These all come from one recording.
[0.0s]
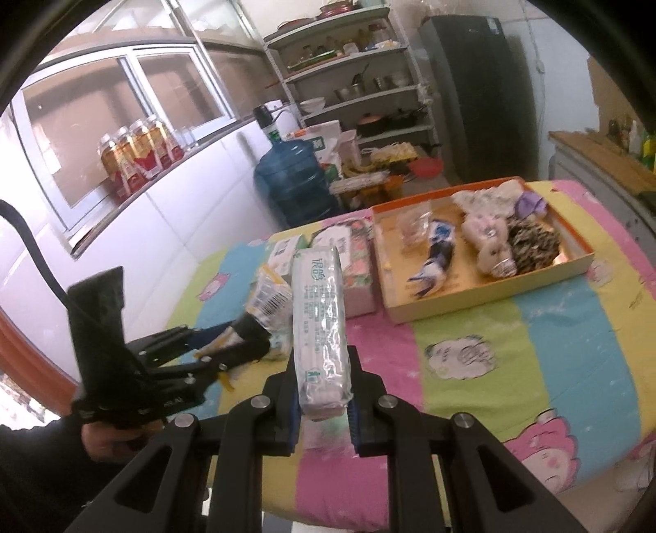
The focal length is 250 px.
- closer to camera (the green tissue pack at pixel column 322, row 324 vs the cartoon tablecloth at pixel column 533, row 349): green tissue pack
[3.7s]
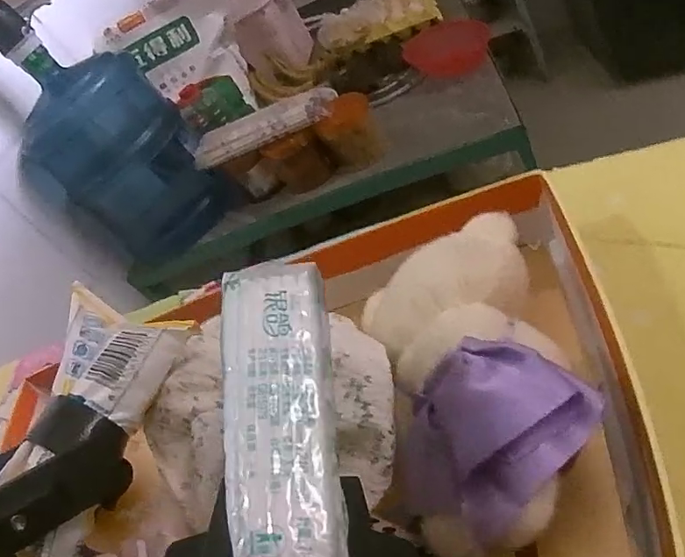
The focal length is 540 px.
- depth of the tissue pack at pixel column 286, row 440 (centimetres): 9.7
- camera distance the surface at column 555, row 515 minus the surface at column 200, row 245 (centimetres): -85.2
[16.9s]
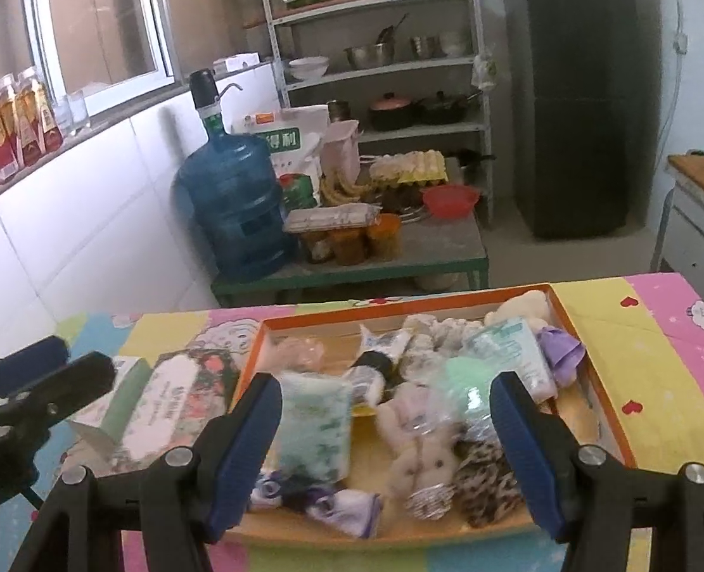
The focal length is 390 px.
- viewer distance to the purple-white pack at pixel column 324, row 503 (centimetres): 22.4
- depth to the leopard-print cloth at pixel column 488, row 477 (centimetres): 21.5
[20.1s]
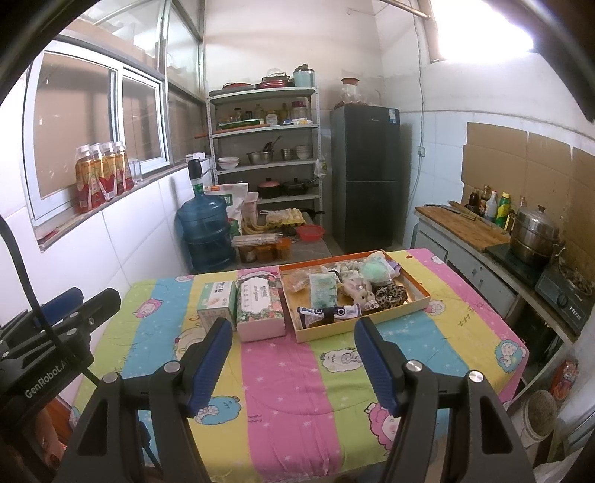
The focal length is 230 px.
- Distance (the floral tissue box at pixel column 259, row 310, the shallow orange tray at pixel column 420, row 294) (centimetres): 35.4
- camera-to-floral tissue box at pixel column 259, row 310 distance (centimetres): 39.7
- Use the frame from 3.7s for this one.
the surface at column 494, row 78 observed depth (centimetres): 86.9
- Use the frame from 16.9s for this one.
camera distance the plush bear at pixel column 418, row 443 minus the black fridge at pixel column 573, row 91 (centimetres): -113.7
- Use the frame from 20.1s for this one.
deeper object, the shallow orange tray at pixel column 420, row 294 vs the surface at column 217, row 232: surface at column 217, row 232
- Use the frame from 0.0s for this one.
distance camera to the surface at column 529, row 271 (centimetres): 22.7
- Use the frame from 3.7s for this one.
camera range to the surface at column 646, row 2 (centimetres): 131.6
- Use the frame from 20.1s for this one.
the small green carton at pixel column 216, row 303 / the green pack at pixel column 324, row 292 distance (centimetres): 20.9
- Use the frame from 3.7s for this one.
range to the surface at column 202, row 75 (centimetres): 112.7
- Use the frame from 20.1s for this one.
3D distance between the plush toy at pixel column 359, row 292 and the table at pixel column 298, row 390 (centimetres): 23.5
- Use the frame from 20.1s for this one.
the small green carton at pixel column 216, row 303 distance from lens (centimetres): 40.6
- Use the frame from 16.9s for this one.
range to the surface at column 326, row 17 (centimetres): 170.9
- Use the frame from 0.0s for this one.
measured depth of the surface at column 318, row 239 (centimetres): 35.6
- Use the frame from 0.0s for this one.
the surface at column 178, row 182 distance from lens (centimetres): 58.8
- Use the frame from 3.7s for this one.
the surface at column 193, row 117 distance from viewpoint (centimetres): 103.1
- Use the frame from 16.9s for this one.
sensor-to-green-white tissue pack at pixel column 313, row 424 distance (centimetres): 25.9
